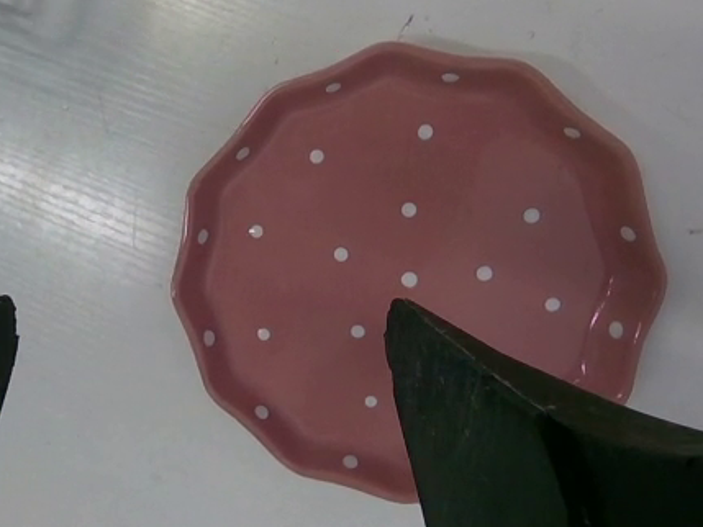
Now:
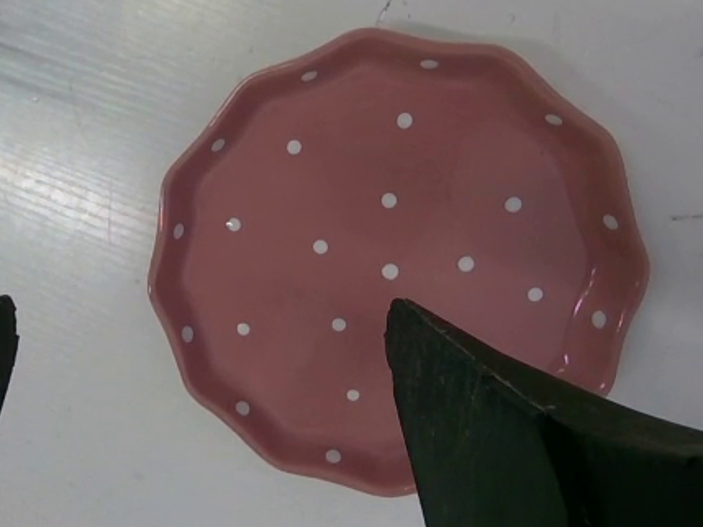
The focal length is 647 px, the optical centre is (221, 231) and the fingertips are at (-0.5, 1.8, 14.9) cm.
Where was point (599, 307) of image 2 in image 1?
[617, 317]
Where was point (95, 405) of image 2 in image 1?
[116, 407]
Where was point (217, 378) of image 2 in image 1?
[237, 383]
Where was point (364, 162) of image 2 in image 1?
[385, 173]
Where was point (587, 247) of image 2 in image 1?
[604, 259]
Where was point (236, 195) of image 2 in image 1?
[259, 203]
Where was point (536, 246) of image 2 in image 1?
[554, 257]
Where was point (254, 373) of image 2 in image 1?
[274, 378]
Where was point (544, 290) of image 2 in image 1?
[562, 300]
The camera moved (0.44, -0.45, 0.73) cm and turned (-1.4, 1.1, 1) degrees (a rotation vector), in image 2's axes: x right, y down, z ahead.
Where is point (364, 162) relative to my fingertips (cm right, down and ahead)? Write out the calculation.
Same point in image 1: (385, 173)
Lens distortion: small
With the camera's turn undone = (385, 173) rotated by (1.4, -1.1, -1) degrees = (371, 155)
Disparity in x = 371 - 364 = 7 px, too small to triangulate
Estimated depth ≈ 27.0 cm
Right of the camera = (x - centre x) × depth / focal length = (364 - 221) × 27.0 / 647 = 6.0 cm
Down from the camera = (y - centre y) × depth / focal length = (162 - 231) × 27.0 / 647 = -2.9 cm
From the fingertips = (right, down, depth) - fingertips = (6.0, -2.9, 27.0) - (-0.5, 1.8, 14.9) = (6.5, -4.7, 12.1) cm
Between the fingers? no
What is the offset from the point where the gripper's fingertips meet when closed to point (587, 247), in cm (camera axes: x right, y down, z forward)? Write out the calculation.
Same point in image 1: (604, 259)
Lens distortion: small
With the camera's turn undone = (604, 259) rotated by (1.4, -1.1, -1) degrees = (587, 236)
Disparity in y = 236 - 247 = -11 px
Pixels from centre = 236 - 231 = 5 px
Depth = (focal length × move down - pixels from centre × move ahead) / disparity = (647 × (-0.45) - 5 × 0.73) / (-11) = (-291.15 - 3.65) / (-11) = -294.8 / (-11) = 26.8 cm
Right of the camera = (x - centre x) × depth / focal length = (587 - 221) × 26.8 / 647 = 15.2 cm
Down from the camera = (y - centre y) × depth / focal length = (247 - 231) × 26.8 / 647 = 0.7 cm
From the fingertips = (right, down, depth) - fingertips = (15.2, 0.7, 26.8) - (-0.5, 1.8, 14.9) = (15.7, -1.1, 11.9) cm
Between the fingers? no
